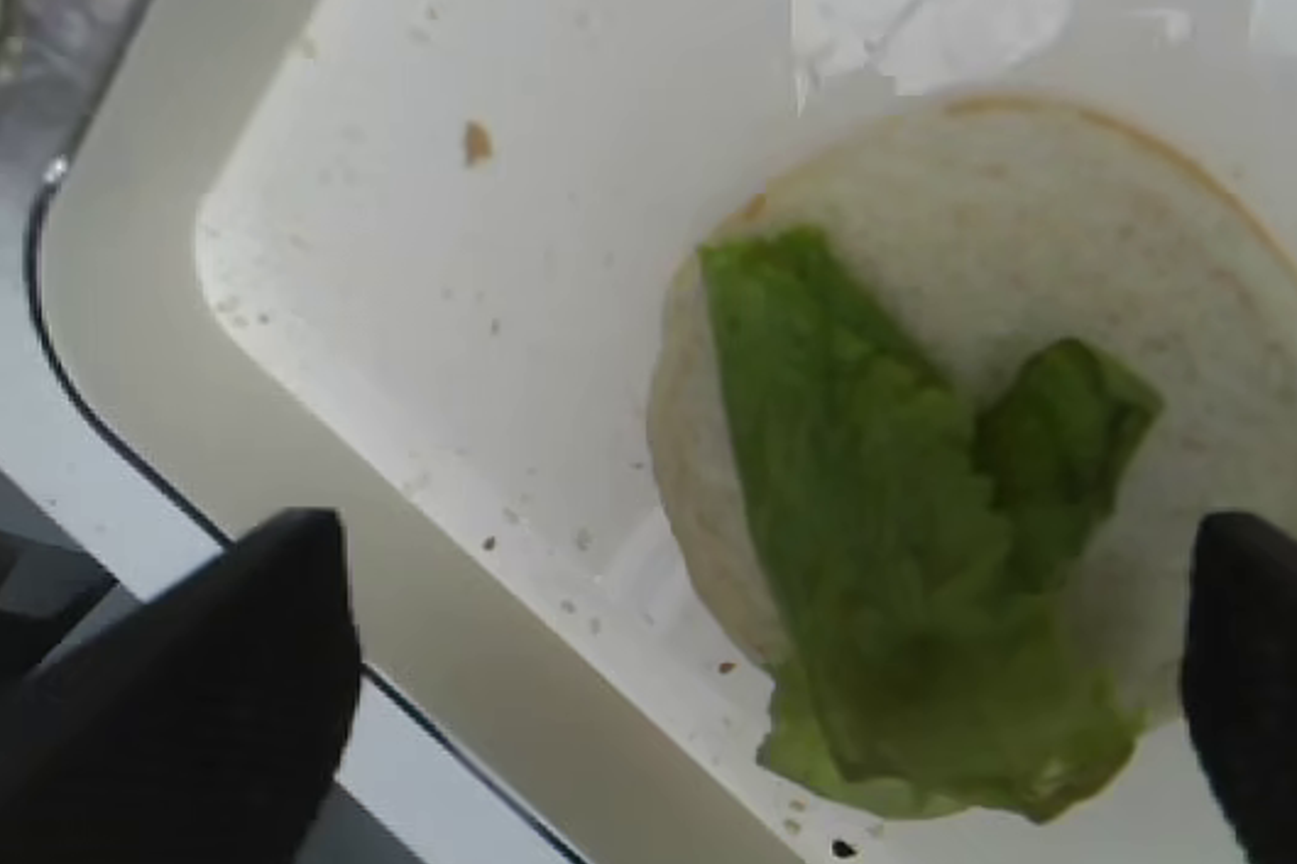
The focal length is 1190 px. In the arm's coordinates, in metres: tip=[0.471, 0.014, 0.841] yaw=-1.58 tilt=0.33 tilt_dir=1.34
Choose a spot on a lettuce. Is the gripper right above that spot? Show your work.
Lettuce: at (889, 534)
Where the gripper would land: (829, 504)
Gap right in the image ≈ 0.007 m
Gap up in the image ≈ -0.003 m
Image right, in the arm's axes = (cos(yaw), sin(yaw)) = (cos(-1.58), sin(-1.58)) = (-0.009, -1.000)
Image up, in the arm's axes = (-sin(yaw), cos(yaw)) = (1.000, -0.009)
Move = gap right × image right + gap up × image up = 0.007 × (-0.009, -1.000) + (-0.003) × (1.000, -0.009) = (-0.003, -0.007) m
New position = tip + move = (0.471, 0.014) + (-0.003, -0.007) = (0.468, 0.007) m
Length of the move = √((-0.003)² + (-0.007)²) = 0.008 m
Lined up (within 0.02 m)? 0.008 < 0.02, so yes
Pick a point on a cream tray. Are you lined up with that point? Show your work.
Cream tray: at (473, 334)
Where the gripper would land: (829, 504)
Gap right in the image ≈ -0.070 m
Gap up in the image ≈ -0.001 m
Image right, in the arm's axes = (cos(yaw), sin(yaw)) = (cos(-1.58), sin(-1.58)) = (-0.009, -1.000)
Image up, in the arm's axes = (-sin(yaw), cos(yaw)) = (1.000, -0.009)
Move = gap right × image right + gap up × image up = -0.070 × (-0.009, -1.000) + (-0.001) × (1.000, -0.009) = (0.000, 0.070) m
New position = tip + move = (0.471, 0.014) + (0.000, 0.070) = (0.471, 0.084) m
Length of the move = √(0.000² + 0.070²) = 0.070 m
Lined up (within 0.02 m)? 0.070 ≥ 0.02, so no
